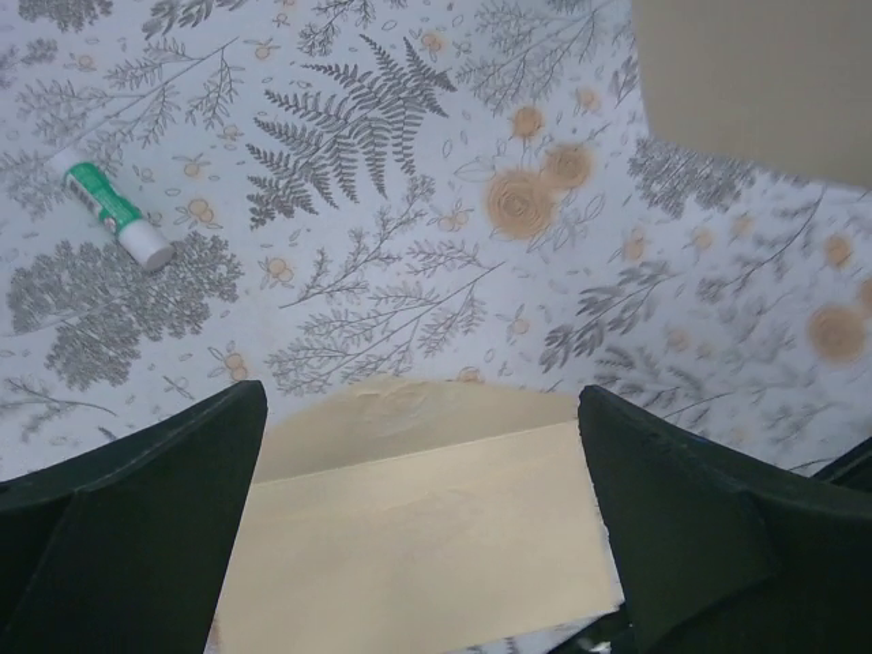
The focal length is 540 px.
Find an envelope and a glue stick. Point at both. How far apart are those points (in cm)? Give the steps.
Envelope: pixel (423, 517), depth ≈ 30.4 cm
Glue stick: pixel (83, 177), depth ≈ 29.6 cm
Difference in the image plane ≈ 27.0 cm
Depth difference = 30.4 − 29.6 = 0.8 cm
Total distance = √(difference in the image plane² + depth difference²) = √(27.0² + 0.8²) = 27.0 cm
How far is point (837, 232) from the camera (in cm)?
35.0
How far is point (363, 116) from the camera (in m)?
0.33
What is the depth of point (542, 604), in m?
0.30
